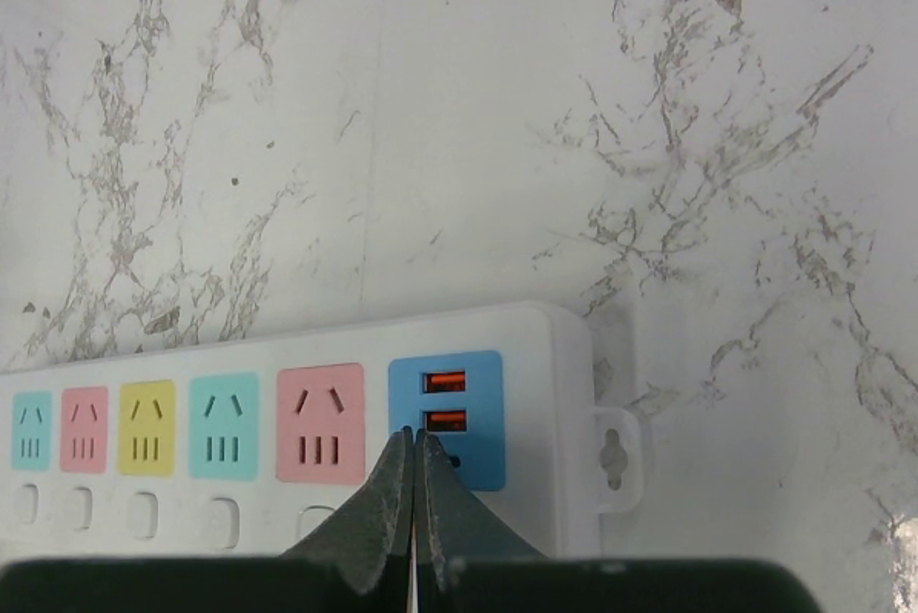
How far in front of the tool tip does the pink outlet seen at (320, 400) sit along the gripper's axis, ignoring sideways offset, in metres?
0.024 metres
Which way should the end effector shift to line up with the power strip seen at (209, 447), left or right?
left
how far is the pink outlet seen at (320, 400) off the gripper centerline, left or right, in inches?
left 1.1 inches
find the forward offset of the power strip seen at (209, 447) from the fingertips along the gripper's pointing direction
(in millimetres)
26 millimetres
